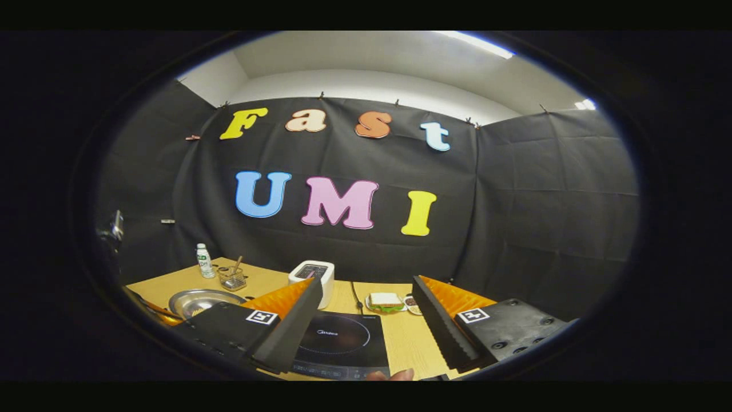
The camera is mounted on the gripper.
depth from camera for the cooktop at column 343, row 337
12.7 inches
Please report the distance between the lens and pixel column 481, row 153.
30.3 inches
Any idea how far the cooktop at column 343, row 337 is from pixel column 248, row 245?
30.1 inches
